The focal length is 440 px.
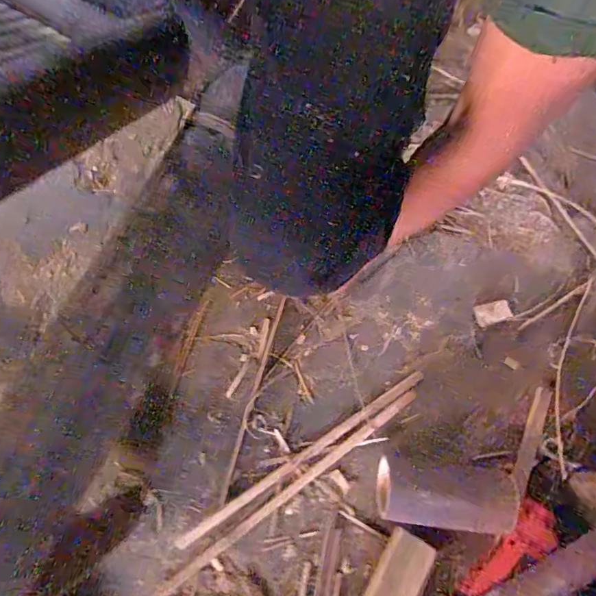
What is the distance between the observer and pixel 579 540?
53.3 cm

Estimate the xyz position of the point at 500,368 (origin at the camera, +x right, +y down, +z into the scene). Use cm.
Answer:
(29.7, 10.5, 65.4)

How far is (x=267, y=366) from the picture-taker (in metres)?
0.63

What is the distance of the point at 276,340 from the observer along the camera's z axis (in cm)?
64.3

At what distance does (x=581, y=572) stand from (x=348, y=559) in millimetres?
271

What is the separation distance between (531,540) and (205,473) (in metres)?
0.42

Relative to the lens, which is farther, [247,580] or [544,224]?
[544,224]

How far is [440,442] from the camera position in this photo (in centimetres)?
61.4

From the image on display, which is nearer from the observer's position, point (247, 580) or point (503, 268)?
point (247, 580)

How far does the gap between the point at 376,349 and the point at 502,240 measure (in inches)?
10.79

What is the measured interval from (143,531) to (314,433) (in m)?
0.27

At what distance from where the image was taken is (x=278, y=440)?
0.60 m

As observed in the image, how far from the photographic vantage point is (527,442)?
0.61m

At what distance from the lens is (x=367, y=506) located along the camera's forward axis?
58.0 cm

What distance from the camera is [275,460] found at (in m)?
0.60

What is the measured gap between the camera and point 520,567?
0.53 metres

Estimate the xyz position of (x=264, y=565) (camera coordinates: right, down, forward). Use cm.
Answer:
(-4.6, 36.2, 56.7)

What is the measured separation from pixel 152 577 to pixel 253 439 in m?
0.22

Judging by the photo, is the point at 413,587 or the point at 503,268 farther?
the point at 503,268

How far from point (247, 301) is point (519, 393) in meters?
0.42

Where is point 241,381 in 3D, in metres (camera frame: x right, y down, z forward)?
(-0.083, 0.123, 0.629)
